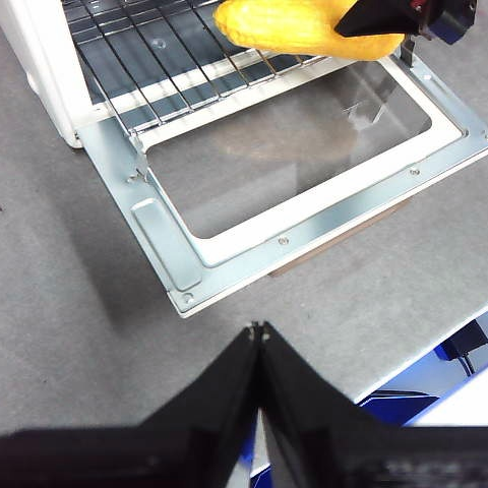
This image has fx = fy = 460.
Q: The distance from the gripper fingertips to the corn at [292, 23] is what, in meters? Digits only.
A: 0.266
